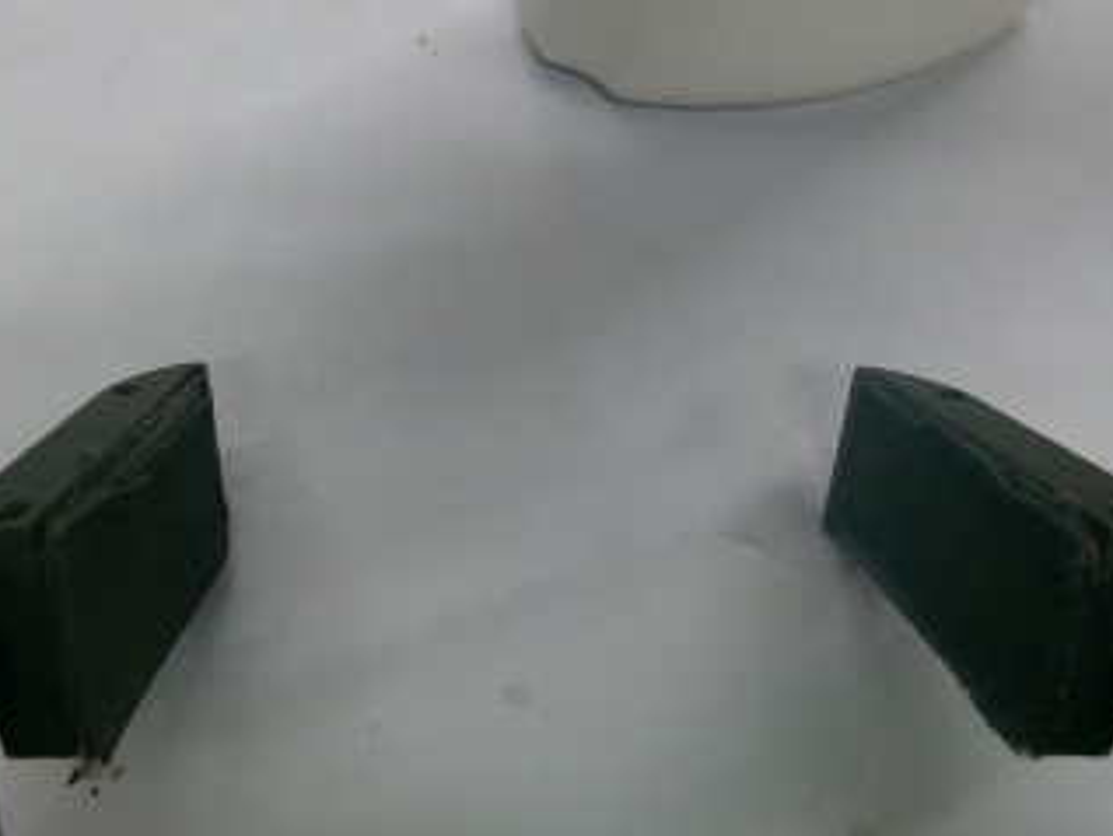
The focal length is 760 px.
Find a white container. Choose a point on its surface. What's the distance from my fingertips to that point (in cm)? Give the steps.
Where the fingertips would meet: at (547, 433), depth: about 11.2 cm
White container: at (666, 50), depth: about 13.9 cm
Ahead = object depth - fingertip depth = 13.9 - 11.2 = 2.7 cm
Right of the fingertips: about 2.4 cm
Down from the fingertips: about -7.0 cm
Straight-line distance = sqrt(ahead^2 + right^2 + down^2) = sqrt(2.7^2 + 2.4^2 + (-7.0)^2) = 7.9 cm
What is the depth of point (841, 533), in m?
0.10
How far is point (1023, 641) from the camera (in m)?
0.07
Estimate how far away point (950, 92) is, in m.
0.14
